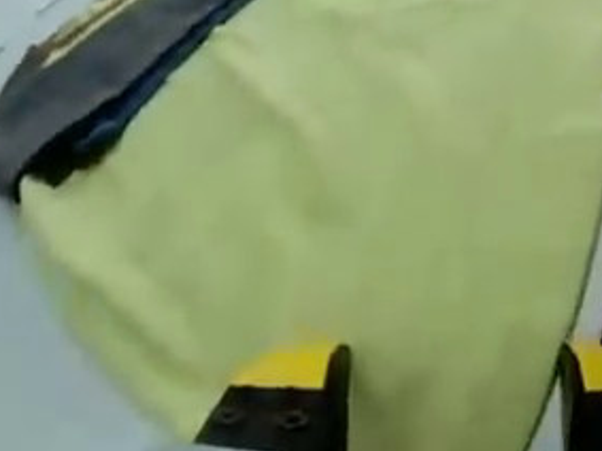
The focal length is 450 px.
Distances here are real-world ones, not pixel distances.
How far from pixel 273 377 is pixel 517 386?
0.066 m

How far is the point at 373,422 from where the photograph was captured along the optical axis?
118 millimetres

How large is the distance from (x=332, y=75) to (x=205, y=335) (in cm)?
13.6

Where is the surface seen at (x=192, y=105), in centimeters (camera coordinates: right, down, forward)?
(-6.1, -6.1, 23.5)

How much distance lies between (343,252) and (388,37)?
5.15 inches

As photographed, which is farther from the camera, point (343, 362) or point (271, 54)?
point (271, 54)

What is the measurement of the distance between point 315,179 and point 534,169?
8.4 centimetres

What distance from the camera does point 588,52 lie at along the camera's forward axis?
176mm

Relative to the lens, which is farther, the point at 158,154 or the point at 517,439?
the point at 158,154

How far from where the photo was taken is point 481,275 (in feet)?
0.436

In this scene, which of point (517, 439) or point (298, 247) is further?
point (298, 247)

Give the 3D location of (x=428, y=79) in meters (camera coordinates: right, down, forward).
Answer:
(0.057, -0.066, 0.192)

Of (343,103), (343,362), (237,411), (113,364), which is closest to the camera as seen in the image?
(237,411)

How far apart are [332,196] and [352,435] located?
86 mm

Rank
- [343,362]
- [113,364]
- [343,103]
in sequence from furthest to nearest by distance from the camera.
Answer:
[343,103] > [113,364] > [343,362]

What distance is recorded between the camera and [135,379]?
151 mm

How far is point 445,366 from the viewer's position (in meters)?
0.121

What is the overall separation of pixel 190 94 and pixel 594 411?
232mm

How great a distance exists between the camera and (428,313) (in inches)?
5.19

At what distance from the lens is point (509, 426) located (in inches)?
4.15

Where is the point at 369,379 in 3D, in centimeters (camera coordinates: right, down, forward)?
(1.7, 4.5, 12.6)

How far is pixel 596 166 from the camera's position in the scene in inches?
5.52

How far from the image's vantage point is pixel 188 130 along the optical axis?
0.724 feet
